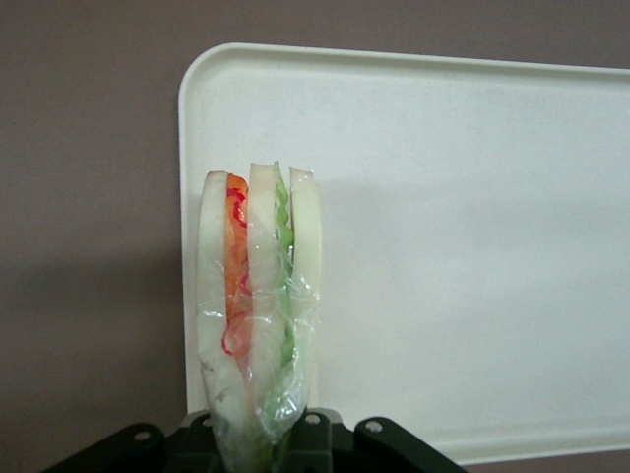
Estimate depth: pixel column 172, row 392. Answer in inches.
9.4
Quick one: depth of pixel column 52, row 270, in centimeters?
22.3
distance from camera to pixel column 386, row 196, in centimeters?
24.5
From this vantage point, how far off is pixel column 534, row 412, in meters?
0.277
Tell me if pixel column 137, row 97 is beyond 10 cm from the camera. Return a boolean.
True
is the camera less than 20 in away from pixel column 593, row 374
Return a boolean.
True
